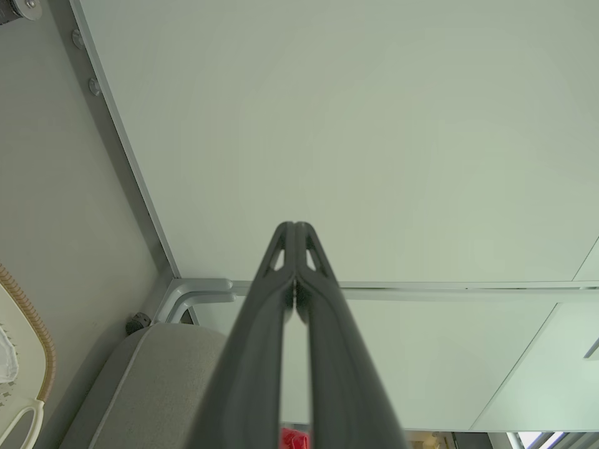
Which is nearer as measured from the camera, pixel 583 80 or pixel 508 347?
pixel 583 80

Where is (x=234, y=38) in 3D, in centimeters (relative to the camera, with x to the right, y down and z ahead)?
(-11.6, -33.6, 53.1)

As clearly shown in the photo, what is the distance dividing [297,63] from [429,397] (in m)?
1.358

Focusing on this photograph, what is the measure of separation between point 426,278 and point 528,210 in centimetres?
30.3

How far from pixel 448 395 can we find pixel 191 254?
1.171m

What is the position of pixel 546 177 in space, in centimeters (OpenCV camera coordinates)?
(53.0, -10.1, 65.8)

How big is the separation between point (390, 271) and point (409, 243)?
11.0 centimetres

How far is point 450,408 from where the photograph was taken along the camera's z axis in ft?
4.390

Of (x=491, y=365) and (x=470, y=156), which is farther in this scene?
(x=491, y=365)

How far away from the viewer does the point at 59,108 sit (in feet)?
1.832

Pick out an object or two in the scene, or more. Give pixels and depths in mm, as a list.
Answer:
- wall panel [510, 362]: 1097 mm

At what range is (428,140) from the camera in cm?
62.5

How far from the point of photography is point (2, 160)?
0.451 m

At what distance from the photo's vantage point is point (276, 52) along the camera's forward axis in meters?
0.541

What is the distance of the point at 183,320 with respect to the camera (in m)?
1.053

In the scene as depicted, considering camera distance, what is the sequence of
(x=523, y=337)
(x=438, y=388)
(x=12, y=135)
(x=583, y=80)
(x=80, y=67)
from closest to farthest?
(x=12, y=135) → (x=583, y=80) → (x=80, y=67) → (x=523, y=337) → (x=438, y=388)

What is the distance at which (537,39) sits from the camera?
500mm

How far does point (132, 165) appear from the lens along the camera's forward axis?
696 millimetres
